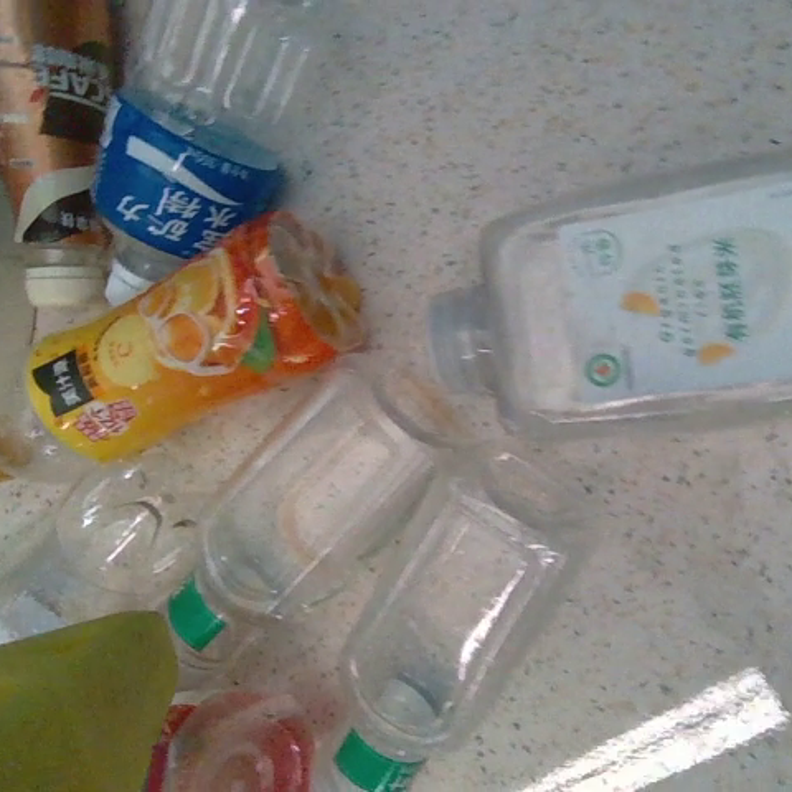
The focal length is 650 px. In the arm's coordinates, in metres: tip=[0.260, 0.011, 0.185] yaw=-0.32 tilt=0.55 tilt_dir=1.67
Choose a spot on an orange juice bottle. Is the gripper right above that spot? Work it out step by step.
Orange juice bottle: pixel (259, 312)
Where the gripper would land: (594, 504)
Gap right in the image ≈ -0.113 m
Gap up in the image ≈ 0.075 m
Image right, in the arm's axes = (cos(yaw), sin(yaw)) = (cos(-0.32), sin(-0.32)) = (0.949, -0.315)
Image up, in the arm's axes = (-sin(yaw), cos(yaw)) = (0.315, 0.949)
Move = gap right · image right + gap up · image up = -0.113 · (0.949, -0.315) + 0.075 · (0.315, 0.949) = (-0.084, 0.107) m
Target = tip + move = (0.260, 0.011) + (-0.084, 0.107) = (0.176, 0.118) m
Distance to move = √((-0.084)² + 0.107²) = 0.136 m
Lined up (within 0.02 m)? 0.136 ≥ 0.02, so no
